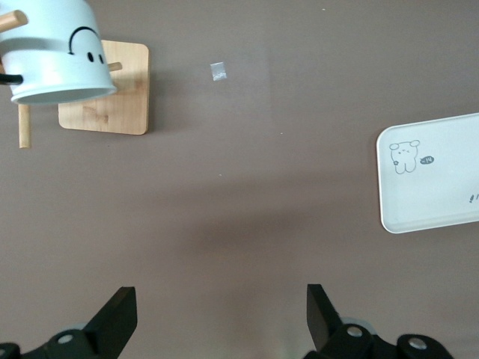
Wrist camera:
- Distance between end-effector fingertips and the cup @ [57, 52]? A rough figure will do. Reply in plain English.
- The cup @ [57, 52] is located 0.25 metres from the end effector's fingertips.
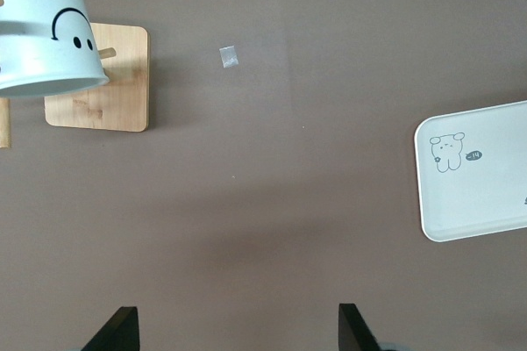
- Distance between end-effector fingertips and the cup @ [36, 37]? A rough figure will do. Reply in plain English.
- The cup @ [36, 37] is located 0.26 metres from the end effector's fingertips.
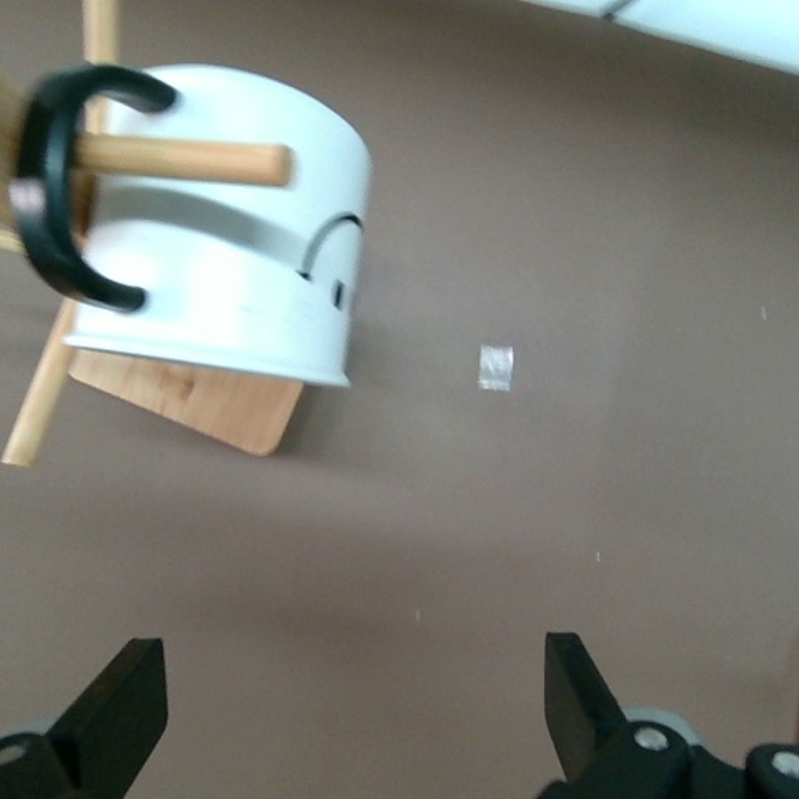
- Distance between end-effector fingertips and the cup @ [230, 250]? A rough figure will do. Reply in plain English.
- The cup @ [230, 250] is located 0.11 metres from the end effector's fingertips.
